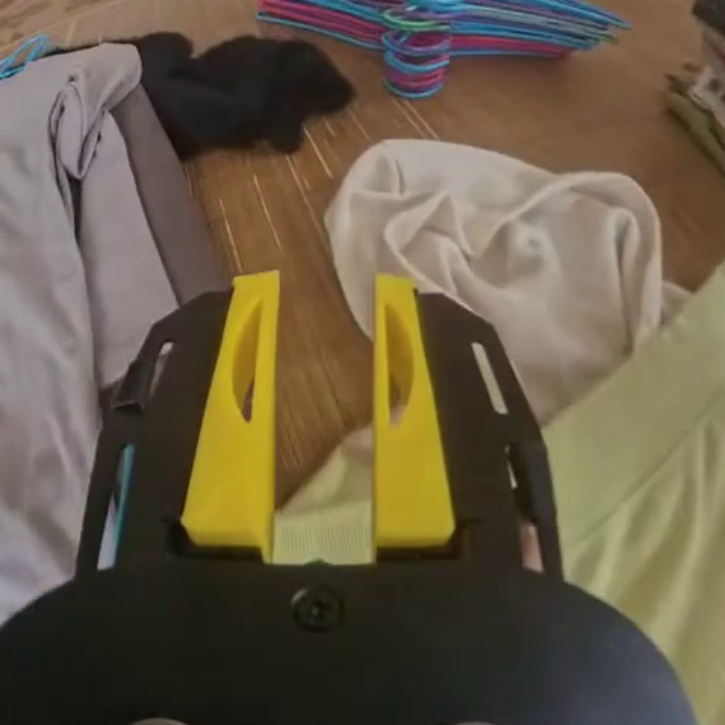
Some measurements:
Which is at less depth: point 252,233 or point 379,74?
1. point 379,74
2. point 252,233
2. point 252,233
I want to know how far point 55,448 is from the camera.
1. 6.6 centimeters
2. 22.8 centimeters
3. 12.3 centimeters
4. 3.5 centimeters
2. 22.8 centimeters
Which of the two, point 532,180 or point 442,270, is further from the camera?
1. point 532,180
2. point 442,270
1. point 532,180
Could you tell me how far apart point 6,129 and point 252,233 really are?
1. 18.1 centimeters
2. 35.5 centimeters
2. 35.5 centimeters
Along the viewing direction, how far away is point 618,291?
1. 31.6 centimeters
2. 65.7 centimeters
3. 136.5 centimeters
1. 31.6 centimeters
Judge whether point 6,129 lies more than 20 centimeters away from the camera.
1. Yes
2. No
1. Yes
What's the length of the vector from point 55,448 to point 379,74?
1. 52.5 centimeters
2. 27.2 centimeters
1. 52.5 centimeters
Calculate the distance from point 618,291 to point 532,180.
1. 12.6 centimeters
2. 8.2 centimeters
1. 12.6 centimeters
